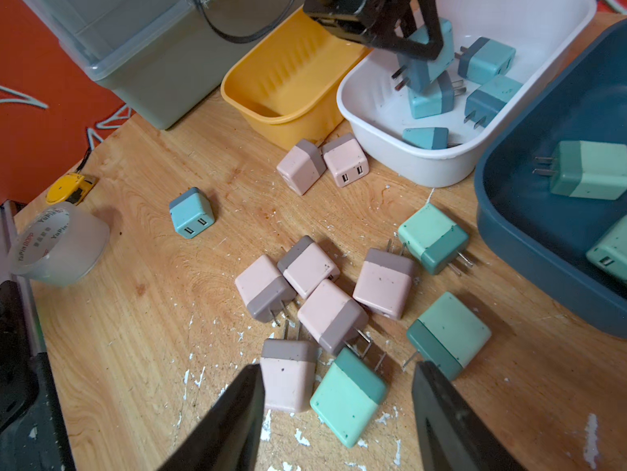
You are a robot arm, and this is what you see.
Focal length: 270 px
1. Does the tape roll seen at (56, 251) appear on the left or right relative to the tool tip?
Left
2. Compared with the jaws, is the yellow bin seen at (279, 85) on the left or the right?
Left
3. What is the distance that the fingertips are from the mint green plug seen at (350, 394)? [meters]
About 0.114 m
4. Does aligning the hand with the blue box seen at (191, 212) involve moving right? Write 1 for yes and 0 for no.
0
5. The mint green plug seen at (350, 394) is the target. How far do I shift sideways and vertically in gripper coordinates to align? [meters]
Right: 0.008 m and down: 0.098 m
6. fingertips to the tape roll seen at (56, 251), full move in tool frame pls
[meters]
Left: 0.341 m, down: 0.088 m and forward: 0.212 m
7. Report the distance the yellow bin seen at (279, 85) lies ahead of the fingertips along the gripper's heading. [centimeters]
About 40.8 cm
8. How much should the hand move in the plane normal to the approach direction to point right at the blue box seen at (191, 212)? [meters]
Left: 0.175 m and down: 0.046 m
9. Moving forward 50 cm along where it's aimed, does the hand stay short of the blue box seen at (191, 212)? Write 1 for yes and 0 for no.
0
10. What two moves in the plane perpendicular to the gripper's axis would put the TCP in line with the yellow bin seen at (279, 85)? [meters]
Left: 0.094 m and up: 0.075 m
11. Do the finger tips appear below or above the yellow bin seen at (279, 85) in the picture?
Below
